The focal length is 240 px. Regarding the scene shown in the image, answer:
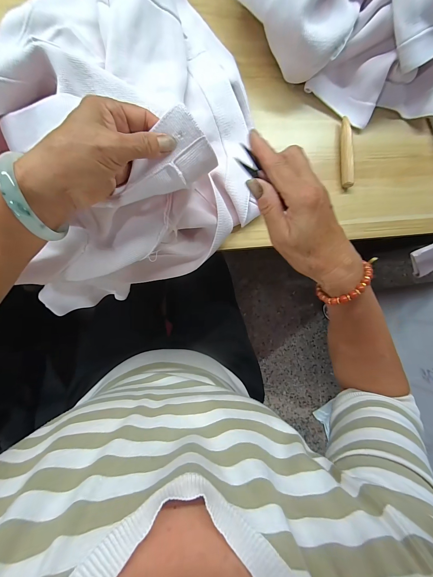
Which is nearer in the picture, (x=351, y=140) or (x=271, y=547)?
(x=271, y=547)

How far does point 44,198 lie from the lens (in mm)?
187

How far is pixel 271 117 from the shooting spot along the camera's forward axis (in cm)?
44.4

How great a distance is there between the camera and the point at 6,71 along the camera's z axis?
0.813ft

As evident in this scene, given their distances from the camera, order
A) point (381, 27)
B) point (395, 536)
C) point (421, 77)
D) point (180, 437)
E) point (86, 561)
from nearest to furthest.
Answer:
1. point (86, 561)
2. point (395, 536)
3. point (180, 437)
4. point (381, 27)
5. point (421, 77)

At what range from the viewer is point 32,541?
140 mm

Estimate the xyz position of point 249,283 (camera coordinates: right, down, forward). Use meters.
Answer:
(0.157, -0.024, 1.160)

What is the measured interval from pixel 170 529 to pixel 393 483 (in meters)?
0.177

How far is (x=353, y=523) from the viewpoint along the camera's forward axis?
6.42 inches

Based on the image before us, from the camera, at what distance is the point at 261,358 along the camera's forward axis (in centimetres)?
116.5

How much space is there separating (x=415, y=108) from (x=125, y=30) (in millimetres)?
507

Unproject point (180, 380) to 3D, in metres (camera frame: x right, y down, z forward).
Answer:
(-0.050, 0.127, 0.335)

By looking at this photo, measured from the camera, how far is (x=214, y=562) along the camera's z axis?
0.136m

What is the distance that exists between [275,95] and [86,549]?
1.980 feet

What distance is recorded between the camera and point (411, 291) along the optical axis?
0.672 metres

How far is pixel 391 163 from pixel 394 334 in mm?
492

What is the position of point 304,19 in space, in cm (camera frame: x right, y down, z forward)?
(12.5, -38.0, 34.3)

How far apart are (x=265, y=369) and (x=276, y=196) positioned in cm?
107.0

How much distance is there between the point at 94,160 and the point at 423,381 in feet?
2.771

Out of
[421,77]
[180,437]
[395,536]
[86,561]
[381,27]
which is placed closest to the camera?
[86,561]

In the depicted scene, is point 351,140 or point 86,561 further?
point 351,140

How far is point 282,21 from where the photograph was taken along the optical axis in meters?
0.355

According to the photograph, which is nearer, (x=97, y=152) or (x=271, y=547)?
(x=271, y=547)
